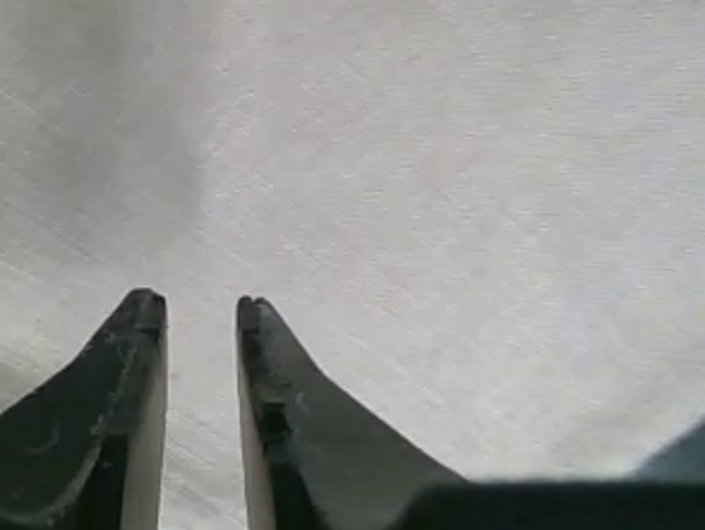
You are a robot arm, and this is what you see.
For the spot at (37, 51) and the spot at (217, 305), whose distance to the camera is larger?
The spot at (217, 305)
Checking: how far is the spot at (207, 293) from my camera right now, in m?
About 0.187 m
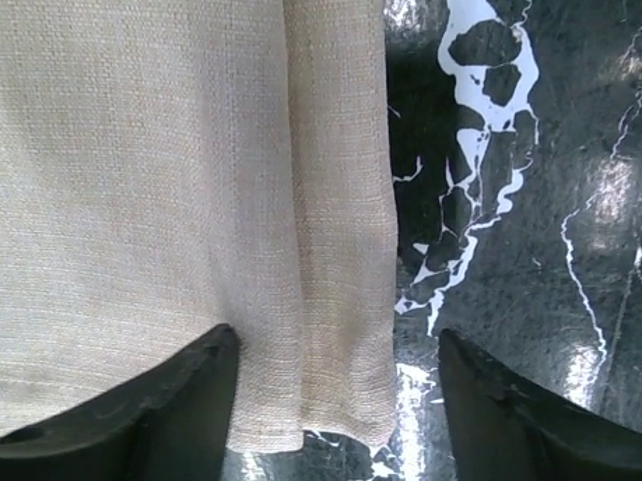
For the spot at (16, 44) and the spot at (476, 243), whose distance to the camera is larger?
The spot at (476, 243)
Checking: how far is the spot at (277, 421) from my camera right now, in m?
About 0.158 m
